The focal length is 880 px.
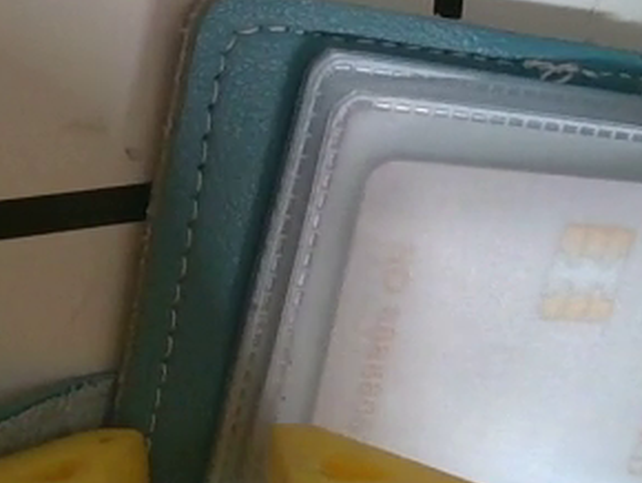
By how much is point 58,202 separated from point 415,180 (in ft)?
0.116

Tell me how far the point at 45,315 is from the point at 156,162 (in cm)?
1.9

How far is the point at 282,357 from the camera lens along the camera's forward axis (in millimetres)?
92

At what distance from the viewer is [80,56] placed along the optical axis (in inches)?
3.01

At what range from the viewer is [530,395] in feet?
0.348

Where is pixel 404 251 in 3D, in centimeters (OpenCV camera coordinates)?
(0.8, 0.1, 9.3)

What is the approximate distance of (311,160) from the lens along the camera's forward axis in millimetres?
85

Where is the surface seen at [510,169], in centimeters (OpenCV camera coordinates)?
(1.9, -0.8, 9.4)

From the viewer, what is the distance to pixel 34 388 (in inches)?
3.43

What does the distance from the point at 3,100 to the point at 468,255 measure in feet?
0.165

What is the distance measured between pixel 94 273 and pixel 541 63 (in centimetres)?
5.3

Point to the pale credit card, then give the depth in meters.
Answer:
(565, 317), 0.103 meters

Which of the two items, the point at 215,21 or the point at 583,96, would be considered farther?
the point at 583,96

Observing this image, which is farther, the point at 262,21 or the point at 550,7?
the point at 550,7

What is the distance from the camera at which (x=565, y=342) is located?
104 millimetres

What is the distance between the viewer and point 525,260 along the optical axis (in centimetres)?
9.8

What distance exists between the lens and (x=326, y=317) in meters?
0.093
